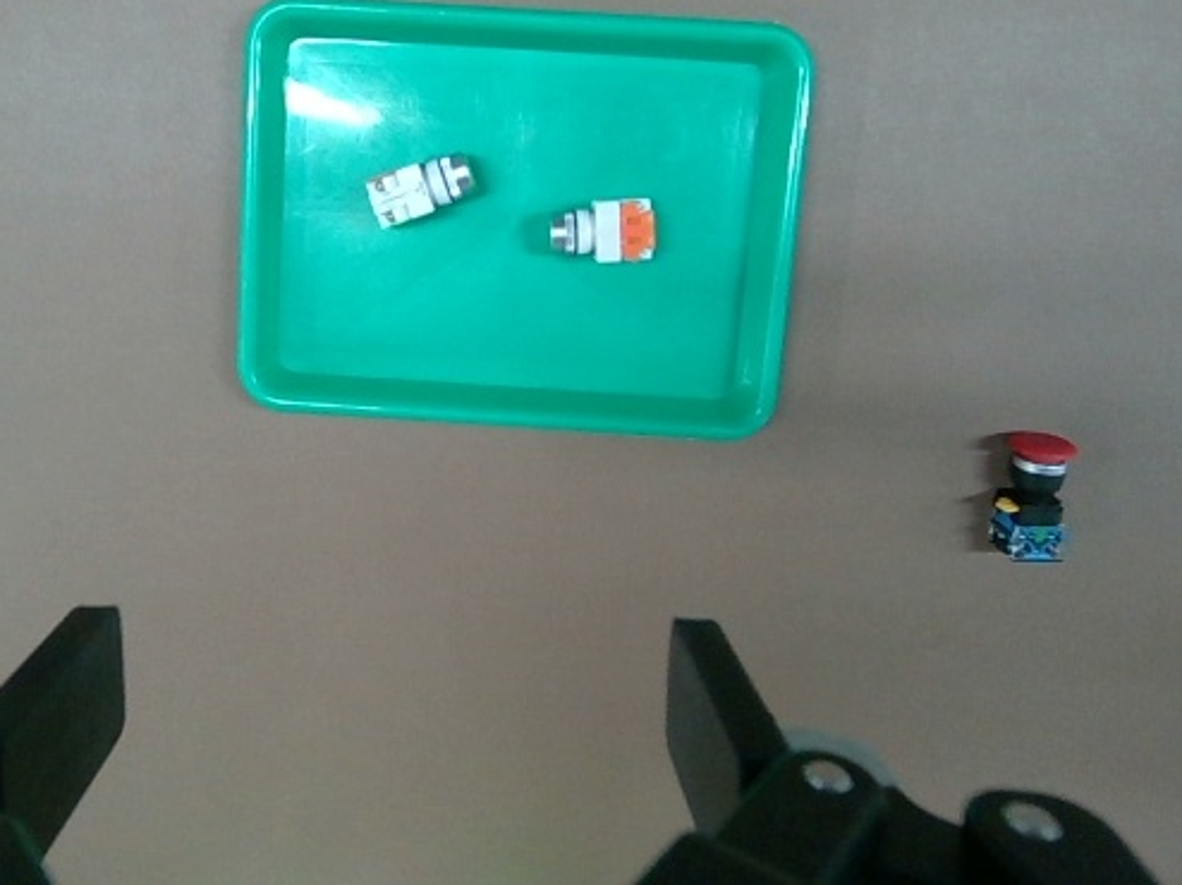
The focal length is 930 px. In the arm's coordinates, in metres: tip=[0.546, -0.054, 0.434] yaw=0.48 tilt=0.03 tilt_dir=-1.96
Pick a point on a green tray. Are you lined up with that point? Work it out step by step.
Green tray: pixel (451, 316)
Where the gripper would land: (456, 343)
Error right in the image ≈ -0.003 m
Error up in the image ≈ 0.017 m
Image right, in the arm's axes = (cos(yaw), sin(yaw)) = (cos(0.48), sin(0.48)) = (0.887, 0.462)
Image up, in the arm's axes = (-sin(yaw), cos(yaw)) = (-0.462, 0.887)
Move = error right × image right + error up × image up = -0.003 × (0.887, 0.462) + 0.017 × (-0.462, 0.887) = (-0.011, 0.014) m
Goal = tip + move = (0.546, -0.054) + (-0.011, 0.014) = (0.535, -0.040) m
Distance to move = √((-0.011)² + 0.014²) = 0.018 m
Lined up (within 0.02 m)? 0.018 < 0.02, so yes
